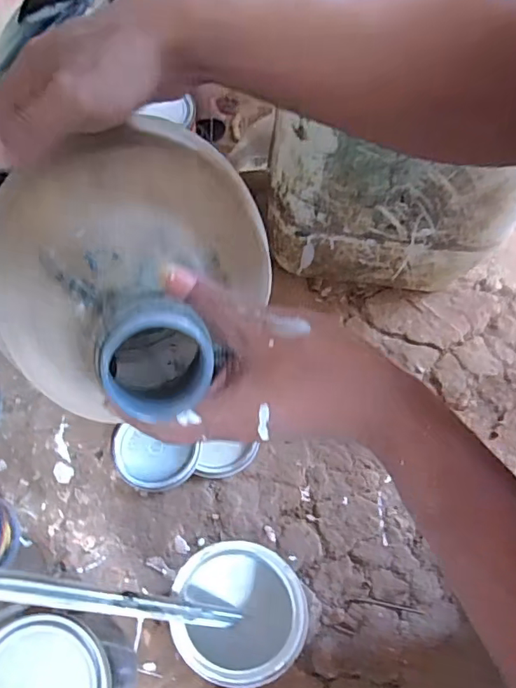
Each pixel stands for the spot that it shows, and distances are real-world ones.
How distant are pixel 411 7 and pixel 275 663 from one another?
0.42 m

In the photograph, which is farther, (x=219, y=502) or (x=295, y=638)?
(x=219, y=502)

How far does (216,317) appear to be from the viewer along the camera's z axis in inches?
10.04

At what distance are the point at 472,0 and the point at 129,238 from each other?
0.21m

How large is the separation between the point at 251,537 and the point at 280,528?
3.4 centimetres

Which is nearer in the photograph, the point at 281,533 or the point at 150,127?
the point at 150,127

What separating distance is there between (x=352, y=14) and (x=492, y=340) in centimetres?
48.0

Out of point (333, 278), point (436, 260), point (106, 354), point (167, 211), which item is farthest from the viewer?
point (333, 278)

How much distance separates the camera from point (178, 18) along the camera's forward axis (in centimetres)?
28.2

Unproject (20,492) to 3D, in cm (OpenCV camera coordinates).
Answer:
(-27.1, 17.0, 52.0)

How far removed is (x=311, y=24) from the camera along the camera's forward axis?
296 mm

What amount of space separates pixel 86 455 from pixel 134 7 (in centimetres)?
42.3

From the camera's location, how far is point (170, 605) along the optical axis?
1.100 ft

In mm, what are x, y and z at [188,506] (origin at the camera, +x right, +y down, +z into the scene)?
(-79, 185, 532)

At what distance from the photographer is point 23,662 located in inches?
12.74

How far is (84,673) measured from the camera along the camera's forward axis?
12.85 inches

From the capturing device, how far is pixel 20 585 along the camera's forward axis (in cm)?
24.8

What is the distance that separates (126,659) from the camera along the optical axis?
1.419 feet

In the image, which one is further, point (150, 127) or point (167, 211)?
point (150, 127)

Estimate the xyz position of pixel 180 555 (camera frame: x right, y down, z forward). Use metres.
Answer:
(-0.084, 0.231, 0.502)

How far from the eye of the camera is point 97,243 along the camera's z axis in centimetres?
29.2

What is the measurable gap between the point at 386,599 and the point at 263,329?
38.9 cm

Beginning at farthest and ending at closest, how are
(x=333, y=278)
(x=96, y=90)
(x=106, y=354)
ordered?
(x=333, y=278), (x=96, y=90), (x=106, y=354)
